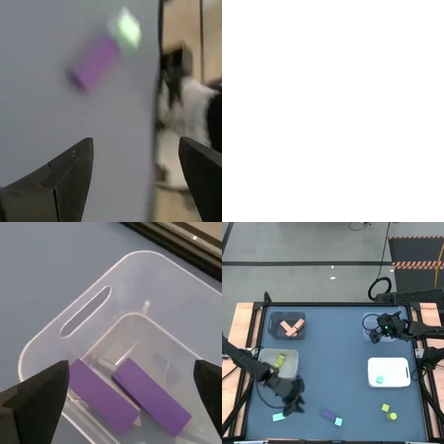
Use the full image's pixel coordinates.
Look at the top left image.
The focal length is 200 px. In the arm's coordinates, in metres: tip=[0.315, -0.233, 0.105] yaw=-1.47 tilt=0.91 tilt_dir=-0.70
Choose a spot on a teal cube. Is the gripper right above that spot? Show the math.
Teal cube: pixel (126, 28)
Where the gripper would land: (57, 152)
Error right in the picture ≈ 0.061 m
Error up in the picture ≈ 0.140 m
Picture right, in the arm's axes = (cos(yaw), sin(yaw)) = (cos(-1.47), sin(-1.47)) = (0.101, -0.995)
Picture up, in the arm's axes = (-sin(yaw), cos(yaw)) = (0.995, 0.101)
Move = error right × picture right + error up × picture up = 0.061 × (0.101, -0.995) + 0.140 × (0.995, 0.101) = (0.145, -0.047) m
New position = tip + move = (0.315, -0.233) + (0.145, -0.047) = (0.460, -0.280) m
Distance to move = √(0.145² + (-0.047)²) = 0.152 m
Lined up (within 0.02 m)? 0.152 ≥ 0.02, so no
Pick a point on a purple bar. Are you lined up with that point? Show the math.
Purple bar: pixel (95, 61)
Where the gripper would land: (57, 152)
Error right in the picture ≈ 0.024 m
Error up in the picture ≈ 0.088 m
Picture right, in the arm's axes = (cos(yaw), sin(yaw)) = (cos(-1.47), sin(-1.47)) = (0.101, -0.995)
Picture up, in the arm's axes = (-sin(yaw), cos(yaw)) = (0.995, 0.101)
Move = error right × picture right + error up × picture up = 0.024 × (0.101, -0.995) + 0.088 × (0.995, 0.101) = (0.090, -0.015) m
New position = tip + move = (0.315, -0.233) + (0.090, -0.015) = (0.405, -0.248) m
Distance to move = √(0.090² + (-0.015)²) = 0.091 m
Lined up (within 0.02 m)? 0.091 ≥ 0.02, so no
